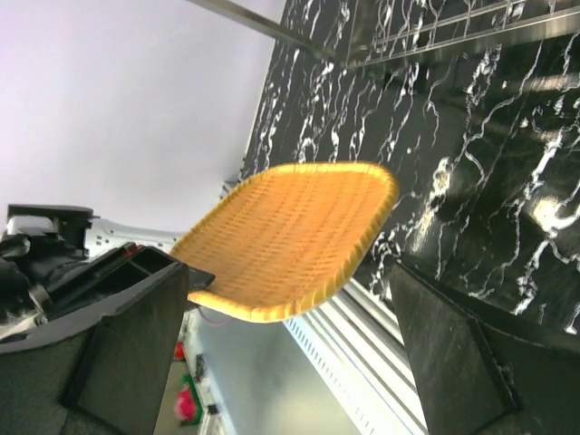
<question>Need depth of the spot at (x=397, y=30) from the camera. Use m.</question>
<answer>Close to 0.488 metres.</answer>
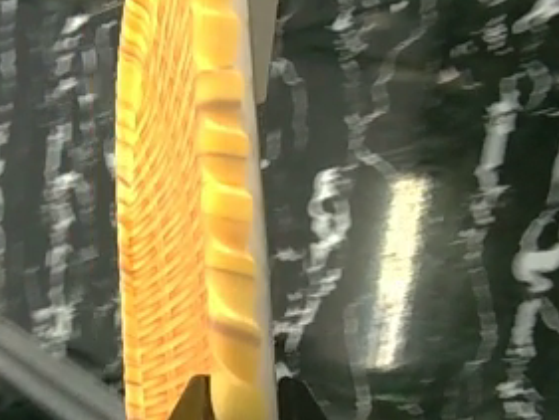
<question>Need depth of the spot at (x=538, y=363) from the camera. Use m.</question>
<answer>Close to 0.345 metres.</answer>
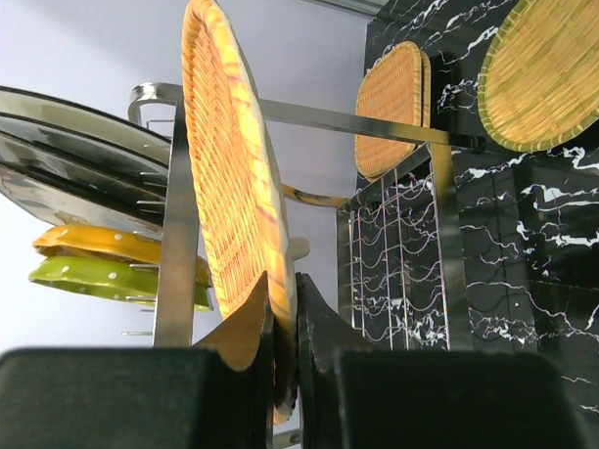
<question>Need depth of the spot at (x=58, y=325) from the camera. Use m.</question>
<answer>Close to 0.634 metres.</answer>
